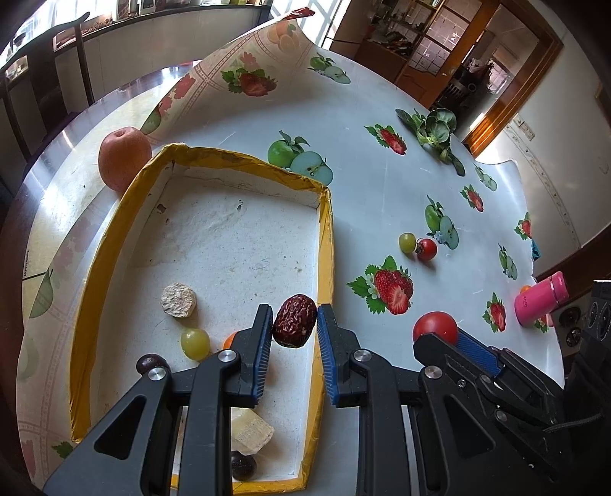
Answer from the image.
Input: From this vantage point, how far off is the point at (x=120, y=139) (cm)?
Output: 17.7
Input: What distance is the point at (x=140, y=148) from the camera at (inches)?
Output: 7.8
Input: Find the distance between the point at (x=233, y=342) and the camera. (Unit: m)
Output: 0.093
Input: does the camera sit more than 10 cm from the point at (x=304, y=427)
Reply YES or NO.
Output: YES
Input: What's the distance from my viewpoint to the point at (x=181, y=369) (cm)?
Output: 16.0
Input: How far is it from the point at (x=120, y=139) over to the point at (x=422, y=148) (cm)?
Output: 50.7
